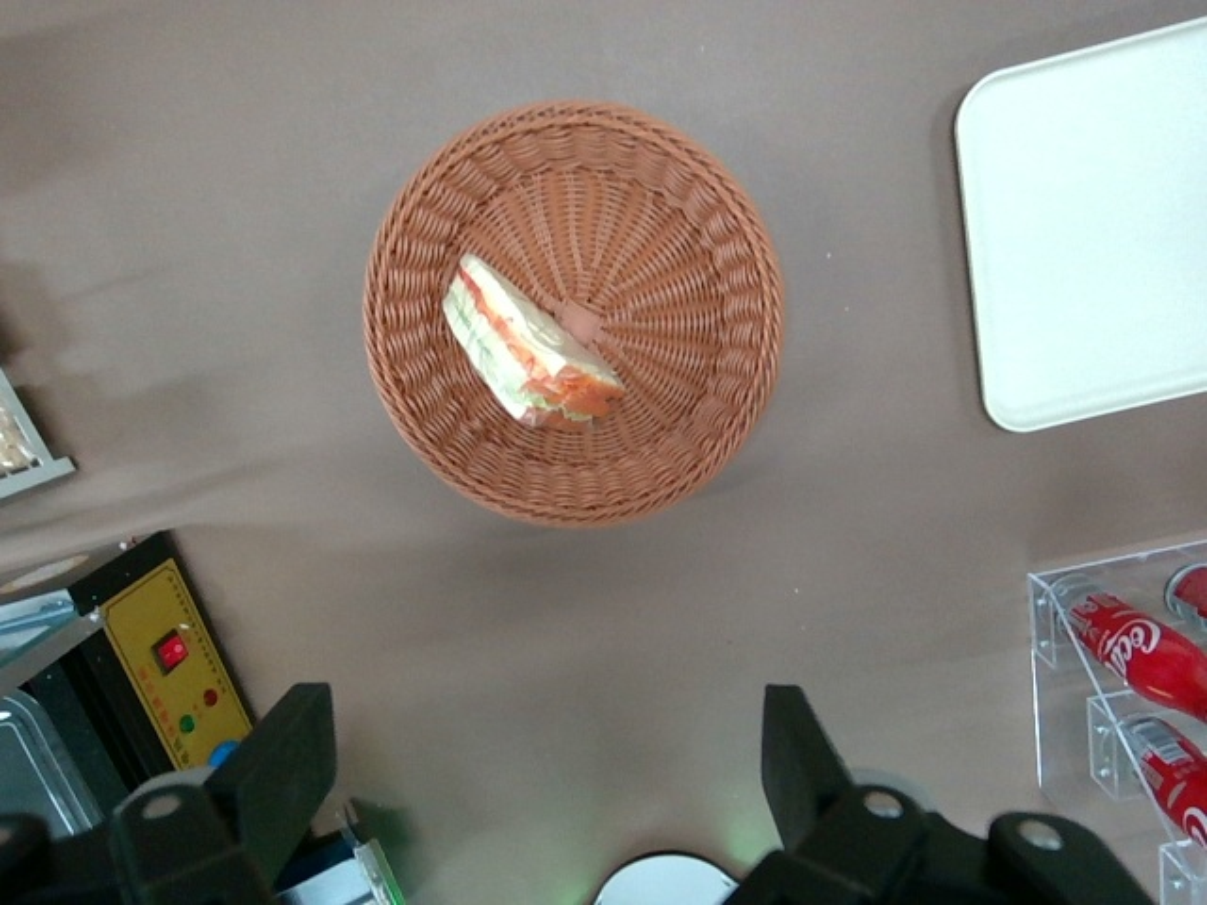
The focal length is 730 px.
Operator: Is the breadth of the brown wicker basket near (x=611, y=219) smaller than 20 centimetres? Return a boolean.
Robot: false
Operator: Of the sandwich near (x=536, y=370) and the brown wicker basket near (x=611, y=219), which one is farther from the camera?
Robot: the brown wicker basket
